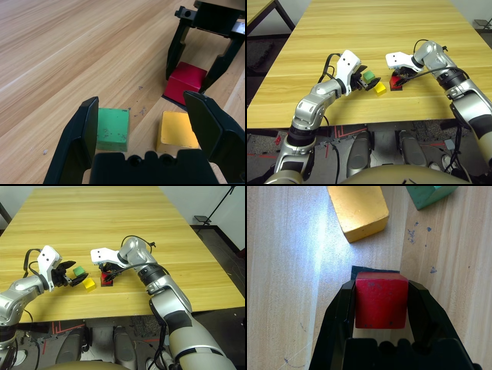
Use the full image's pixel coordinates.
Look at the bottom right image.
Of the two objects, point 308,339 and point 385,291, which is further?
point 308,339

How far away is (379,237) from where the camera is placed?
154 millimetres

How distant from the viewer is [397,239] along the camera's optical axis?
0.153 meters

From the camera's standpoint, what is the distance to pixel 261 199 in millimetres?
150

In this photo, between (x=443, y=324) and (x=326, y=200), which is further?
(x=326, y=200)

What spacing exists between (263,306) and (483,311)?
0.228 metres

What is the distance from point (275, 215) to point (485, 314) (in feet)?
0.789

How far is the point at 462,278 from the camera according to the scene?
0.507ft

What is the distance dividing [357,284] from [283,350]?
11.3cm

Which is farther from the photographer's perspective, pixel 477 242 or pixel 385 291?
pixel 477 242

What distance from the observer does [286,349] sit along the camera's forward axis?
0.154 meters

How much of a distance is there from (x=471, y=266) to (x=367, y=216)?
118 millimetres

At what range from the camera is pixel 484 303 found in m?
0.155

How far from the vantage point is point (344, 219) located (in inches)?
4.68

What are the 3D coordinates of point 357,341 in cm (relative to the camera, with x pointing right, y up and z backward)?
(-0.4, -2.6, -6.2)

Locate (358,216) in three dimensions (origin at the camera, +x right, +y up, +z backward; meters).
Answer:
(-0.007, 0.049, -0.119)

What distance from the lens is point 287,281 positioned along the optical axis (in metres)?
0.155

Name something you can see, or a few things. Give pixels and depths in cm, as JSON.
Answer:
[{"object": "red block", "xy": [380, 298], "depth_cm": 11.7}]
